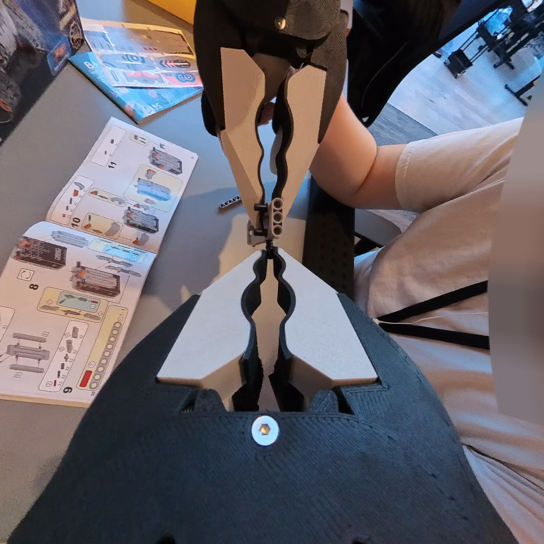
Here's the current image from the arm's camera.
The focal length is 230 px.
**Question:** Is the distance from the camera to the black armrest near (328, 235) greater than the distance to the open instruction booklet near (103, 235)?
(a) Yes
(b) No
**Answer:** a

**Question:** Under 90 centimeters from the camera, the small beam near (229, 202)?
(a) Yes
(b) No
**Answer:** a

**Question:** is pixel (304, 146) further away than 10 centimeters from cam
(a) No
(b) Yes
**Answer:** b

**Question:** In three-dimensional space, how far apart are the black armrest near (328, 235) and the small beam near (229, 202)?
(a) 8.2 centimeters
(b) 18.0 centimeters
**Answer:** b

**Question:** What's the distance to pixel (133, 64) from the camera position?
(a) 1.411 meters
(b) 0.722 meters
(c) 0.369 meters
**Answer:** c

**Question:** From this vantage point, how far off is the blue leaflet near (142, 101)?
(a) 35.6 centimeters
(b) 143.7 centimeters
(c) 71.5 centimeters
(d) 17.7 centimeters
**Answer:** a

